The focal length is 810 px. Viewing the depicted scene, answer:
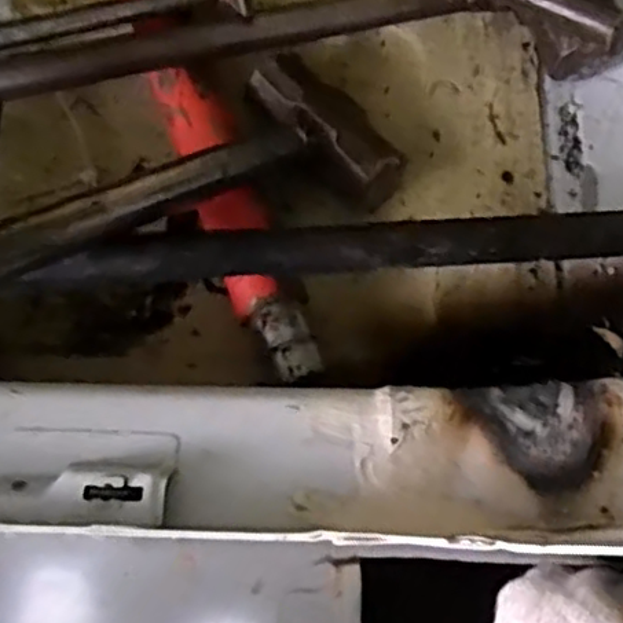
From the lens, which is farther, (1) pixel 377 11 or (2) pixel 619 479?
(1) pixel 377 11

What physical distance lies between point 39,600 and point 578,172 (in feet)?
1.20

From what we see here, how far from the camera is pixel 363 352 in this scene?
0.47 metres

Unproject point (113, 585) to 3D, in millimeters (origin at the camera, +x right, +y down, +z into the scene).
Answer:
(-83, 112, 366)

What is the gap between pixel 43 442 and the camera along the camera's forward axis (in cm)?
36.7

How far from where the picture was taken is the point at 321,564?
0.36 metres

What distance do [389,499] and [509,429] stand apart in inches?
2.36

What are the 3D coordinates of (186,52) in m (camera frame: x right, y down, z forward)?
(-0.075, -0.156, 0.470)

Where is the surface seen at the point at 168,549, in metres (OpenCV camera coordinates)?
(-0.060, 0.098, 0.366)

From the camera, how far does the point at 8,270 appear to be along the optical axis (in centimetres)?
36.5

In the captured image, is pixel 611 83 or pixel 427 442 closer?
pixel 427 442

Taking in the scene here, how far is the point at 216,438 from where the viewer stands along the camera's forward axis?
36.7 centimetres

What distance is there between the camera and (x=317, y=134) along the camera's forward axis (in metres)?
0.46

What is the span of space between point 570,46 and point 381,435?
25.9 cm

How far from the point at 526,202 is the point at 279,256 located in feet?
0.56

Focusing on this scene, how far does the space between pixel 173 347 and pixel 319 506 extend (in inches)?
6.57

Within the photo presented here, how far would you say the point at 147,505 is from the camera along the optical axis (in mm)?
344

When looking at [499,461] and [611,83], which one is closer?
[499,461]

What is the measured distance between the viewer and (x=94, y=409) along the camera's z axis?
1.230 ft

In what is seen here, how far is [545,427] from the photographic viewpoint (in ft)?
1.19

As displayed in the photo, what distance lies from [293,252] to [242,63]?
146 millimetres
